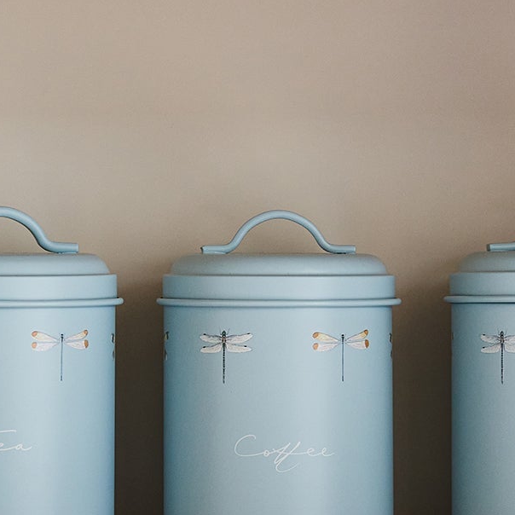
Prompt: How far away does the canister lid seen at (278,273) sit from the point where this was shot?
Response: ~44.8 in.

